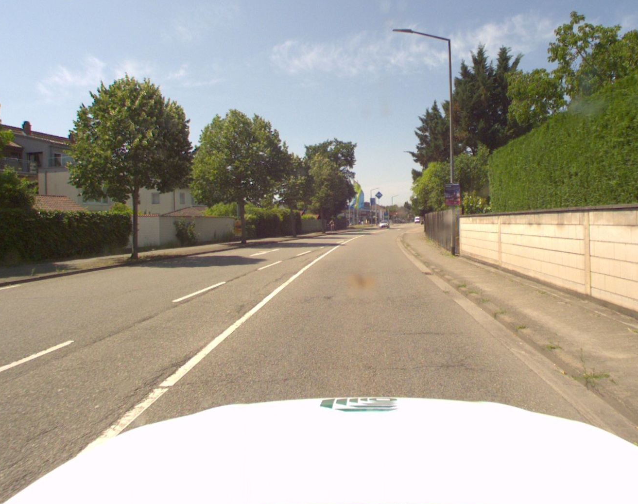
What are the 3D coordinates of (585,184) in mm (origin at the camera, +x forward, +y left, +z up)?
(8828, -5260, 1300)

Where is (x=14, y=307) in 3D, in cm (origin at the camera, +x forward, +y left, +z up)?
(932, 561, -98)

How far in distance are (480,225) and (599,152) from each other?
6.45 metres

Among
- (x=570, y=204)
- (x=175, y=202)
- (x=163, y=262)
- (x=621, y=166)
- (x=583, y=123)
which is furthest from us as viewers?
(x=175, y=202)

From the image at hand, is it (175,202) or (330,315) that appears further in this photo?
(175,202)

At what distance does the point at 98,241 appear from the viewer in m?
23.0

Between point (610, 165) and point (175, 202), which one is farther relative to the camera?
point (175, 202)

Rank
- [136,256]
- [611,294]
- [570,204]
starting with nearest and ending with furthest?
[611,294], [570,204], [136,256]

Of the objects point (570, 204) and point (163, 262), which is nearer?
point (570, 204)

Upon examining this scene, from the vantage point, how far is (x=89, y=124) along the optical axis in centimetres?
1891

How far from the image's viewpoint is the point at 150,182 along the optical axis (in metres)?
18.6

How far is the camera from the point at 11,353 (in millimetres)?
5927

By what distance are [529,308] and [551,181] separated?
450 cm

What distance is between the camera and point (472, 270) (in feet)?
41.9

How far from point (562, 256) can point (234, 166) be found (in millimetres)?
22785

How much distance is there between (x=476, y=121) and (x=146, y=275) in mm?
30345

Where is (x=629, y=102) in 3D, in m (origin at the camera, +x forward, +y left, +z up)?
(7.13, -5.06, 2.39)

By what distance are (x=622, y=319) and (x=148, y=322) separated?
6.81m

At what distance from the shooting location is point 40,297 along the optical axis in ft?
34.4

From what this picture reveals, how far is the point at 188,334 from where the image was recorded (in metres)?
6.64

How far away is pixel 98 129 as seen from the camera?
1741 centimetres

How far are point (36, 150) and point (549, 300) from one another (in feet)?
154

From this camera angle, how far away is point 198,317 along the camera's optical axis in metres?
7.84
